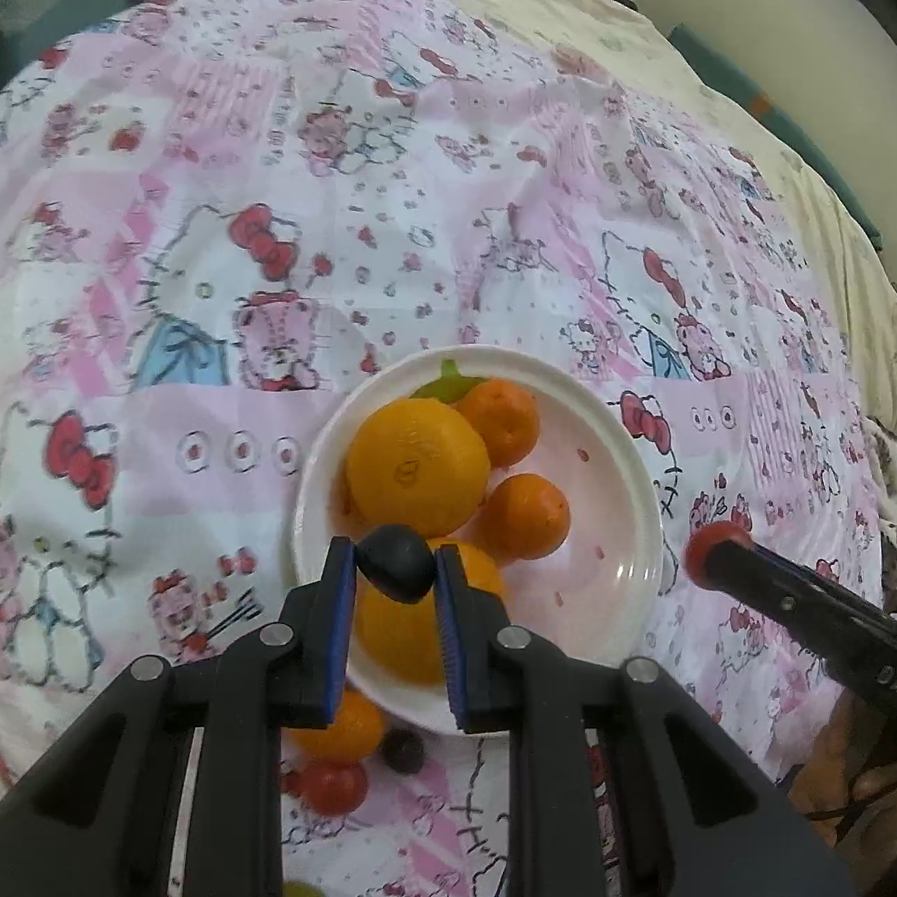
the dark grape aperture needed	2 cm.
farther from camera (the red tomato vs the white plate)	The white plate.
